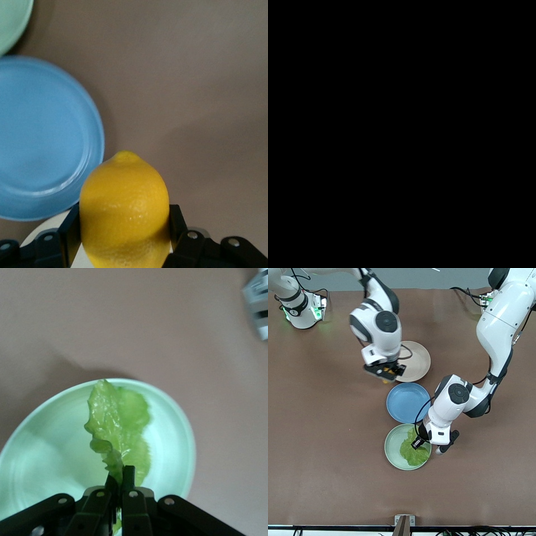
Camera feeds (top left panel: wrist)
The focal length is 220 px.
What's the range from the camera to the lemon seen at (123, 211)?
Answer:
0.128 m
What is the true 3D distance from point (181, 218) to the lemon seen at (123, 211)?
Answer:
0.036 m
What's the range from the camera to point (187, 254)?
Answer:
0.092 m
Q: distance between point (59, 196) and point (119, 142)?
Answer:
0.101 m
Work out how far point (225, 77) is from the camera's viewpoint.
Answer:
0.280 m
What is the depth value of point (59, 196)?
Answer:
0.272 m
